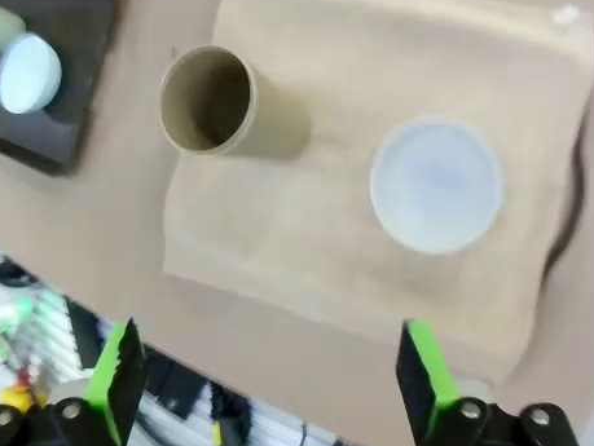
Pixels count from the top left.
### From where this photo was taken, how far away is the brown tumbler at pixel (221, 106)? Use a full sentence.
The distance between the lens and the brown tumbler at pixel (221, 106) is 16.5 in.

### Is point (551, 67) nearer to the point the photo was taken from than point (192, 160)?
yes

### Point (114, 61) is how far from the camera? Use a full sentence.
Along the camera's viewing axis, point (114, 61) is 22.3 in out.

### How far does the camera sit from point (518, 198)? Use a full sentence.
The distance from the camera to point (518, 198) comes out to 16.4 in.

